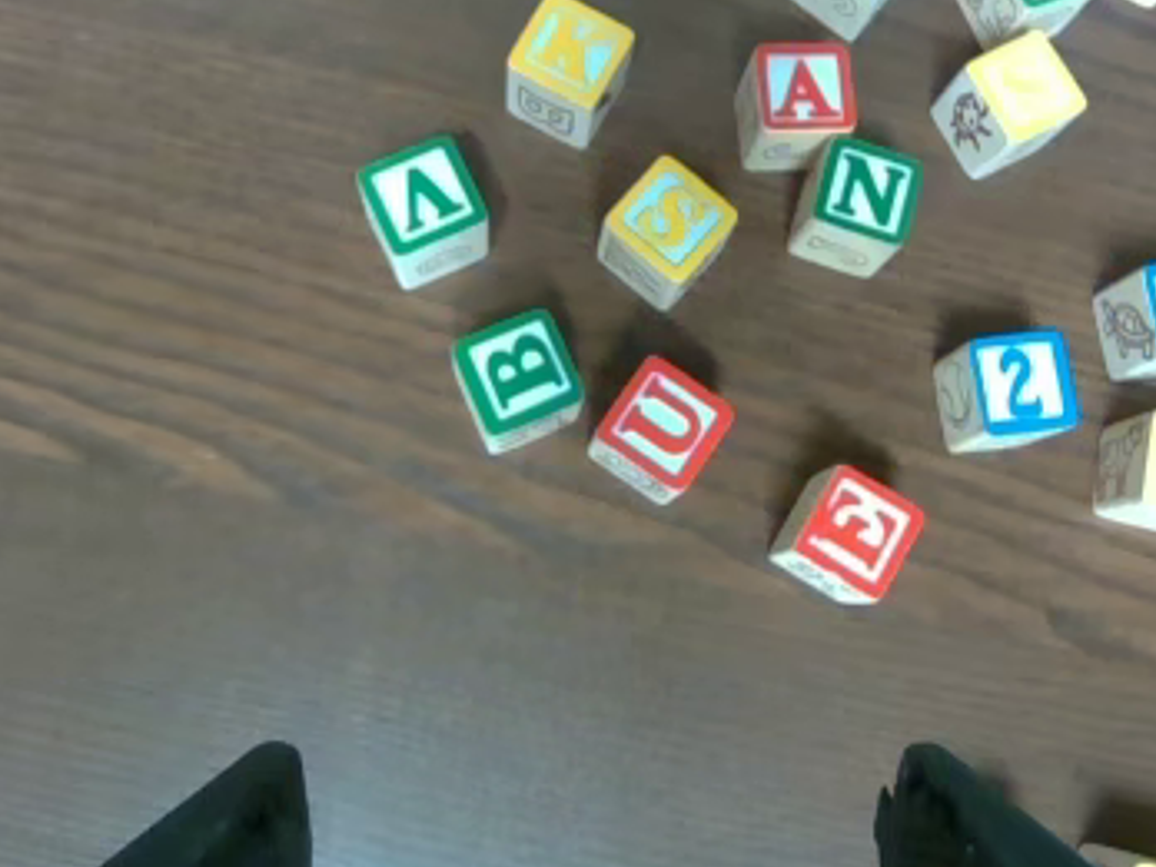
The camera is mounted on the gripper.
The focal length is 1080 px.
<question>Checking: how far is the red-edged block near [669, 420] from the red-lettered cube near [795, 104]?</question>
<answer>~10.7 centimetres</answer>
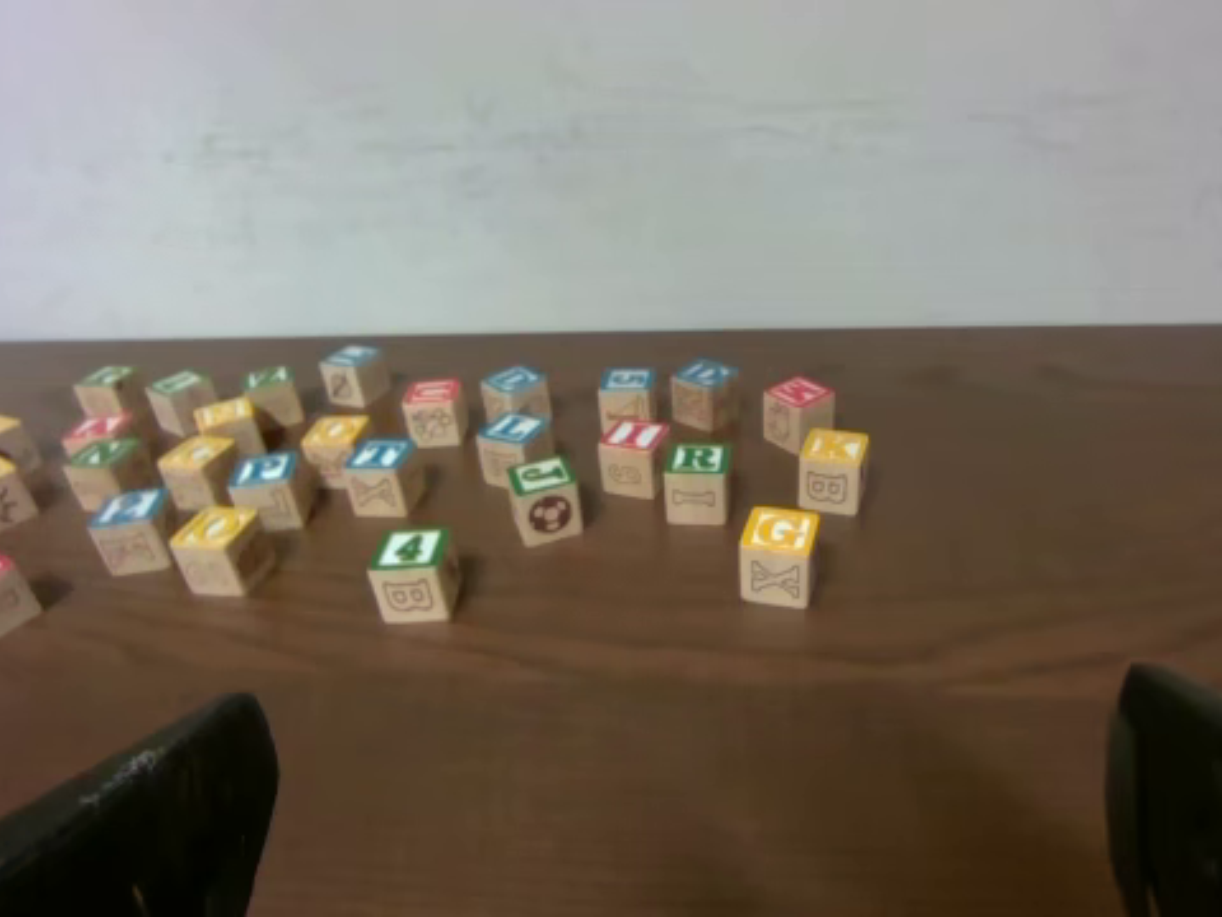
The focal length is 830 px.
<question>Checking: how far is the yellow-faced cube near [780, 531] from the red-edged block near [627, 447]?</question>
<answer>~10.4 centimetres</answer>
